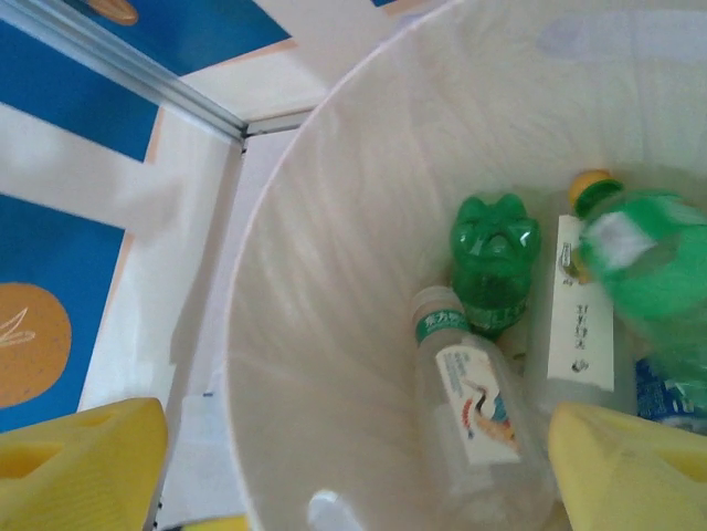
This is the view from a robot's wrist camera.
Input: Could you tell me how far apart the blurred green bottle at column 652, row 266 and point column 57, row 288 really are? Use centimetres. Return JSON.
Output: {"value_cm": 67.6}
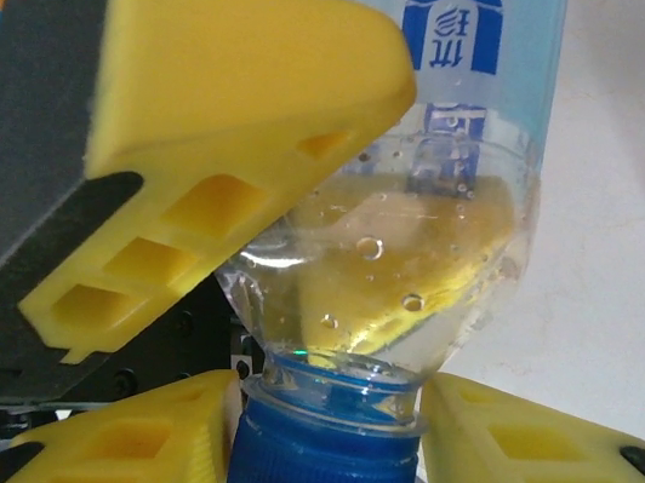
Input: Could you tell me how far apart the bottle at column 424, row 237 and the blue cap at column 327, row 460 really are? Use centimetres. Return JSON.
Output: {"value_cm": 3.5}
